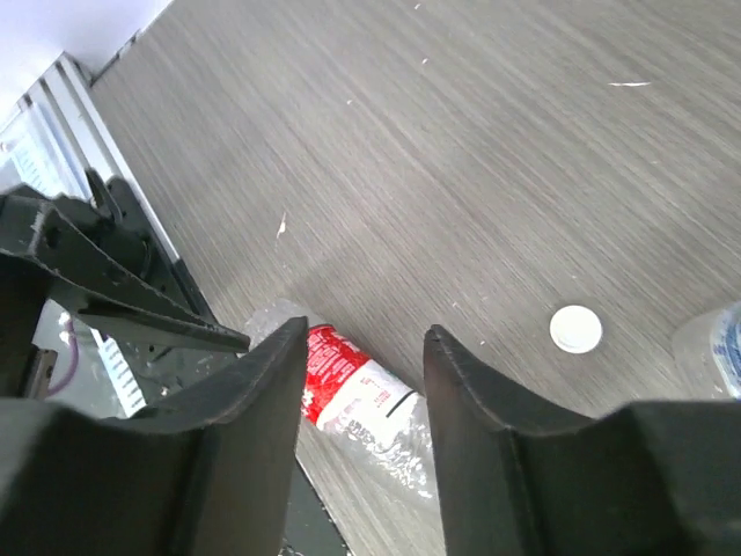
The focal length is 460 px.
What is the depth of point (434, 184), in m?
0.36
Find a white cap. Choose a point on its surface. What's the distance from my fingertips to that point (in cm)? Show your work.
Where the fingertips would meet: at (363, 332), depth: about 14.9 cm
White cap: at (574, 323), depth: about 29.5 cm
Forward = object depth - fingertip depth = 29.5 - 14.9 = 14.6 cm
Right of the fingertips: about 13.5 cm
Down from the fingertips: about 1.2 cm
Distance = sqrt(forward^2 + right^2 + down^2) = sqrt(14.6^2 + 13.5^2 + 1.2^2) = 19.9 cm
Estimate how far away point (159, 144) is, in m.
0.47
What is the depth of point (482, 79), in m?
0.36
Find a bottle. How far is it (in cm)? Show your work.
Pixel: (356, 402)
Opposite edges: (326, 434), (383, 368)
Size in the image = sqrt((383 - 326)^2 + (434 - 368)^2) = 87 px
Physical size: about 5.7 cm
Depth = focal length * physical size / size in the image = 460 * 5.7 / 87 = 30.1 cm
